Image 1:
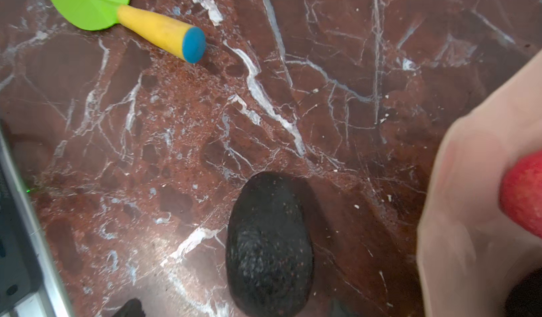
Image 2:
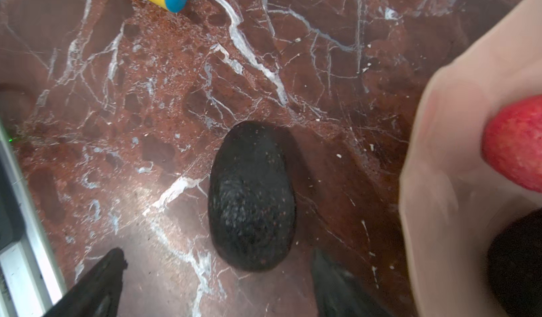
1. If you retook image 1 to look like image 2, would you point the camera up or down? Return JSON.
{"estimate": "down"}
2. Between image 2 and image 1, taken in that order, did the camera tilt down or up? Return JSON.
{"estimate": "up"}
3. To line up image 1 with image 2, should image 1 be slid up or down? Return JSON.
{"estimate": "up"}
